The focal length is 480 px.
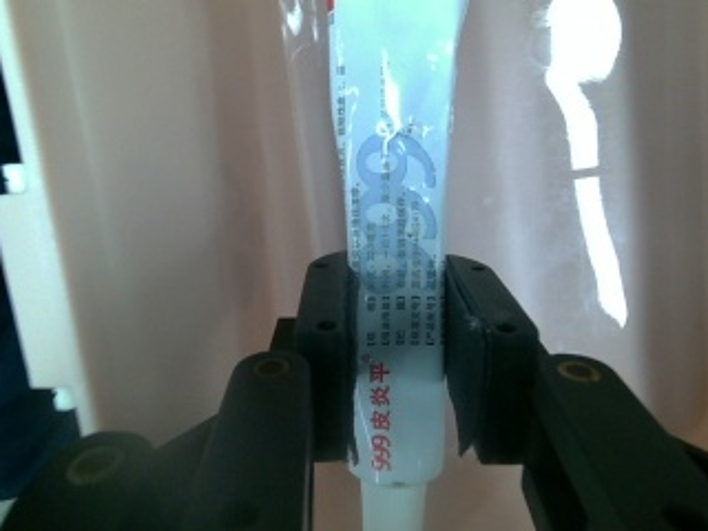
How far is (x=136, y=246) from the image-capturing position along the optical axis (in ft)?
0.295

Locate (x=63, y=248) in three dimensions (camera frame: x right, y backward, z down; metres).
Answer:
(-0.045, -0.074, -0.003)

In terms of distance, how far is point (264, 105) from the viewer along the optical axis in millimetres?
184

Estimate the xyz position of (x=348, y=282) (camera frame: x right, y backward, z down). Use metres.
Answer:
(-0.001, -0.094, 0.003)

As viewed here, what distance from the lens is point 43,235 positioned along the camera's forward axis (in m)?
0.073

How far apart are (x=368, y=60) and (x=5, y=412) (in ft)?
0.984

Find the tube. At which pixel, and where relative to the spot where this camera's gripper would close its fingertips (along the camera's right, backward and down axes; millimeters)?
(394, 167), offset (-1, 21, -27)

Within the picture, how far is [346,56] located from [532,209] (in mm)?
111

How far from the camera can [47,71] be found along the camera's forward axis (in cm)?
7.4

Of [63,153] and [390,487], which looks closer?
[63,153]

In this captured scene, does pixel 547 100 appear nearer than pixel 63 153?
No

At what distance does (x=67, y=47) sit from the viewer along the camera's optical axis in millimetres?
78

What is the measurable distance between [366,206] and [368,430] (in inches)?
1.81

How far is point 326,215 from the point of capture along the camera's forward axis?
0.183m

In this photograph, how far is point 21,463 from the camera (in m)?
0.288

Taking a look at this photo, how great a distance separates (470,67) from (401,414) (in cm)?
12.8

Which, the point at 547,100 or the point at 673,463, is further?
the point at 547,100

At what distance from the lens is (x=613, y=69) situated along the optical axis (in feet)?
0.528
